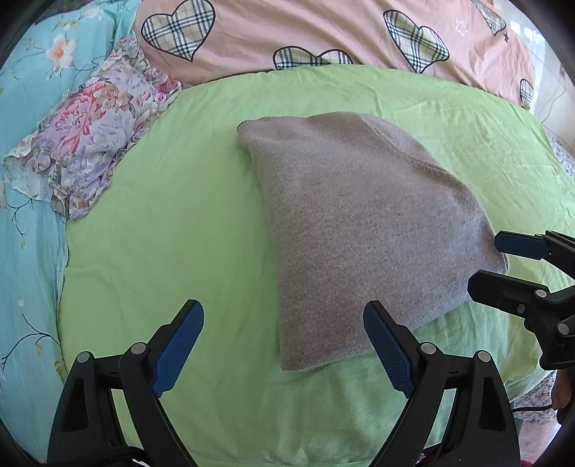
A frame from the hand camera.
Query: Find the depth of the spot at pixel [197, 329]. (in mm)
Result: Around 95 millimetres.
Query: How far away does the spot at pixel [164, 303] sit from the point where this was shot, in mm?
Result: It's about 213 millimetres away.
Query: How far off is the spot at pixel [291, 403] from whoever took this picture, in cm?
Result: It's roughly 15.2 centimetres from the lens.
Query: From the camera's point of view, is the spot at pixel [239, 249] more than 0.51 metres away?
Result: No.
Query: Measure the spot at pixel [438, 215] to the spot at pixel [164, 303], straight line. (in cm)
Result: 29.6 centimetres
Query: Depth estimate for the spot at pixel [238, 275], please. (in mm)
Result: Maybe 224 millimetres.
